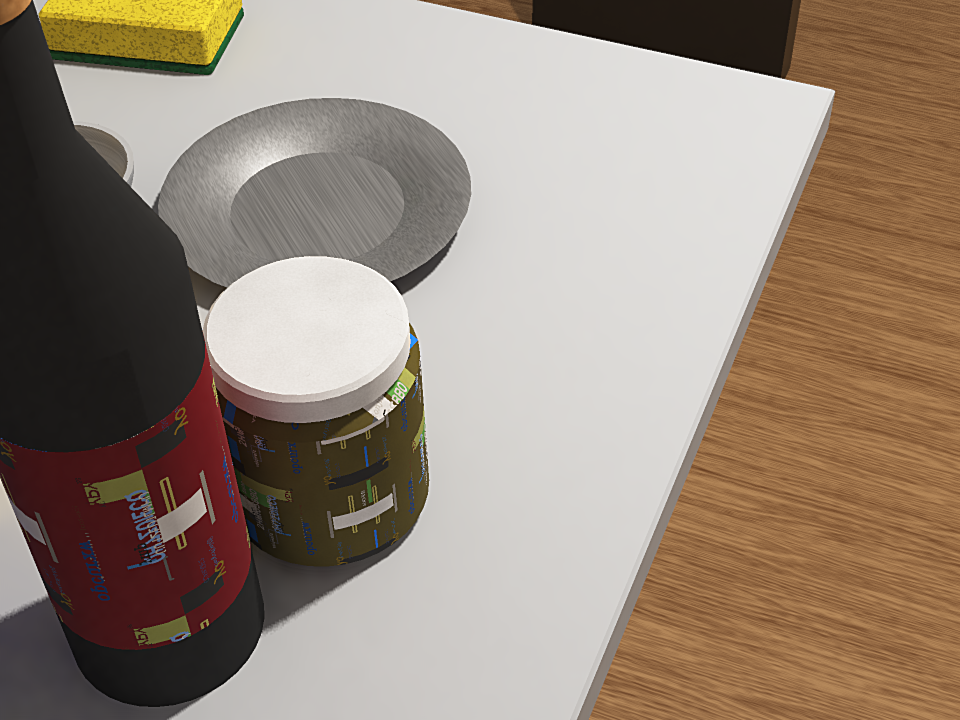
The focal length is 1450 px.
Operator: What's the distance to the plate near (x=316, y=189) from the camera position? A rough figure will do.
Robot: The camera is separated from the plate near (x=316, y=189) by 75 centimetres.
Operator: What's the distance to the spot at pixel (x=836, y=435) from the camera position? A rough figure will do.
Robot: The camera is separated from the spot at pixel (x=836, y=435) by 158 centimetres.
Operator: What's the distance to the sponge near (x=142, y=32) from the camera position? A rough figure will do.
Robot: The camera is separated from the sponge near (x=142, y=32) by 82 centimetres.
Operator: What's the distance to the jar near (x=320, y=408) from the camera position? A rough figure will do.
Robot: The camera is separated from the jar near (x=320, y=408) by 52 centimetres.
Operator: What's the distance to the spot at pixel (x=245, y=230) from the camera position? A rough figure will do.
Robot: The camera is separated from the spot at pixel (x=245, y=230) by 73 centimetres.
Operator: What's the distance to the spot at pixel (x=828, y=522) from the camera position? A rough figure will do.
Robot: The camera is separated from the spot at pixel (x=828, y=522) by 150 centimetres.
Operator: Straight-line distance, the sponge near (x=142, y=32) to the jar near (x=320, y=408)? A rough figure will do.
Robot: The segment joining the sponge near (x=142, y=32) and the jar near (x=320, y=408) has a length of 38 centimetres.
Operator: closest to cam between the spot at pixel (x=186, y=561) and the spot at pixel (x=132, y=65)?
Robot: When the spot at pixel (x=186, y=561) and the spot at pixel (x=132, y=65) are compared by distance to the camera, the closer is the spot at pixel (x=186, y=561).
